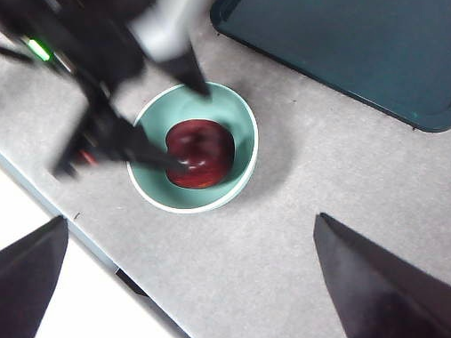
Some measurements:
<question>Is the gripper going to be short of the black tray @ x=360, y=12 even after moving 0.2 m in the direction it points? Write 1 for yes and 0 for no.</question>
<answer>1</answer>
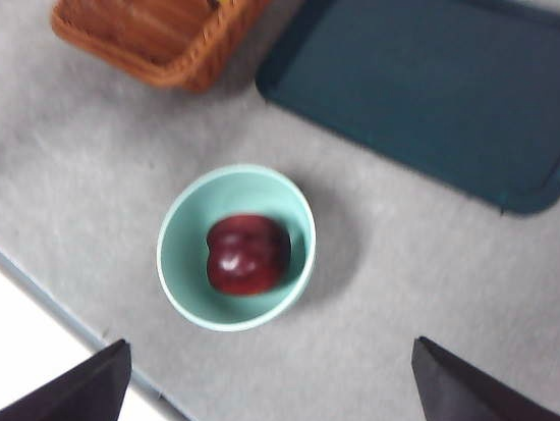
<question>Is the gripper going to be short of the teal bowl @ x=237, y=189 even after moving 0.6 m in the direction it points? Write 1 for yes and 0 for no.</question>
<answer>0</answer>
